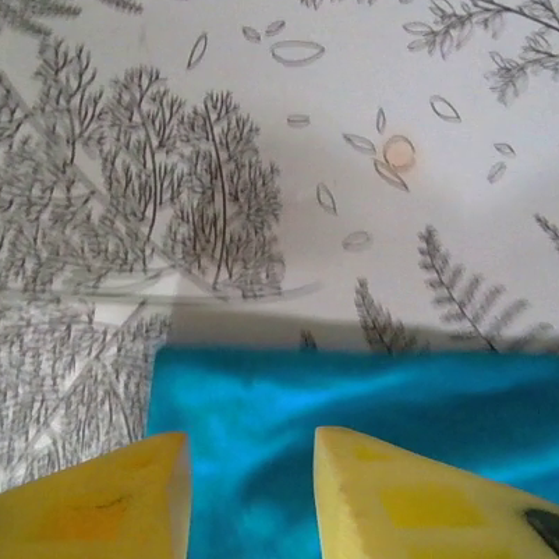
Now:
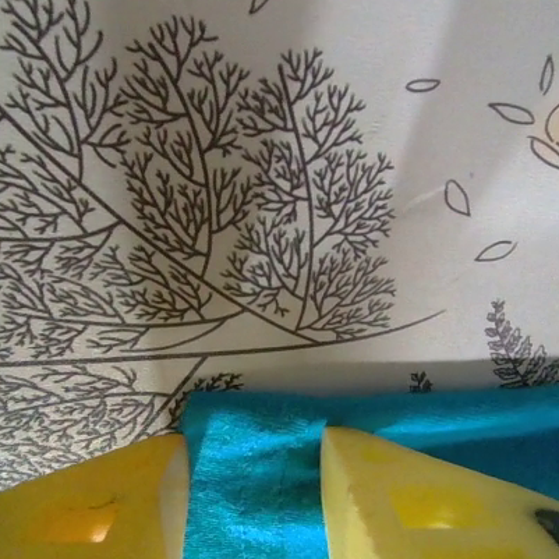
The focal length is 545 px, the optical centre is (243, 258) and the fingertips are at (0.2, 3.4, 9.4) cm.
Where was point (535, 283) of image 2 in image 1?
[388, 268]
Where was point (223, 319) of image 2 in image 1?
[160, 270]
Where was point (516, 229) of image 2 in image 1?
[370, 224]
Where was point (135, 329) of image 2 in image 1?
[98, 271]
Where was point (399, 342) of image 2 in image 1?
[289, 302]
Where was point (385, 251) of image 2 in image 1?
[276, 231]
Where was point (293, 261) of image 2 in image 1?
[211, 232]
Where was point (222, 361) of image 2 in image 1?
[158, 303]
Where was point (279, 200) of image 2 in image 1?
[202, 186]
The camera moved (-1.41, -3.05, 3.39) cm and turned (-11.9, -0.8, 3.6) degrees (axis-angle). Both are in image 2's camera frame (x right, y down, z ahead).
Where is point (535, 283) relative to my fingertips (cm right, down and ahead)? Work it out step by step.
Same point in image 1: (388, 268)
Lens distortion: small
Without the rotation = (388, 268) rotated by (11.9, 0.8, -3.6) degrees = (396, 144)
Disparity in x = 396 - 535 = -139 px
Pixels from centre = 396 - 243 = 153 px
Depth = (focal length · move right - pixels from centre · move ahead) / disparity = (545 · (-1.41) - 153 · 3.39) / (-139) = (-768.45 - 518.67) / (-139) = -1287.12 / (-139) = 9.3 cm
Right of the camera = (x - centre x) · depth / focal length = (535 - 243) · 9.3 / 545 = 5.0 cm
Down from the camera = (y - centre y) · depth / focal length = (283 - 258) · 9.3 / 545 = 0.4 cm
From the fingertips = (right, down, depth) - fingertips = (5.0, 0.4, 9.3) - (0.2, 3.4, 9.4) = (4.8, -3.0, -0.1) cm
Would the fingertips close on that exact spot? no
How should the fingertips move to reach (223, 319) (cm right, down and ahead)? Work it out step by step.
Same point in image 1: (160, 270)
Lens distortion: small
Without the rotation = (160, 270) rotated by (11.9, 0.8, -3.6) degrees = (164, 161)
Disparity in y = 161 - 319 = -158 px
Pixels from centre = 161 - 258 = -97 px
Depth = (focal length · move down - pixels from centre · move ahead) / disparity = (545 · (-3.05) - (-97) · 3.39) / (-158) = (-1662.25 - (-328.83)) / (-158) = -1333.42 / (-158) = 8.4 cm
Right of the camera = (x - centre x) · depth / focal length = (223 - 243) · 8.4 / 545 = -0.3 cm
Down from the camera = (y - centre y) · depth / focal length = (319 - 258) · 8.4 / 545 = 0.9 cm
From the fingertips = (right, down, depth) - fingertips = (-0.3, 0.9, 8.4) - (0.2, 3.4, 9.4) = (-0.5, -2.5, -1.0) cm
Would the fingertips close on that exact spot? no
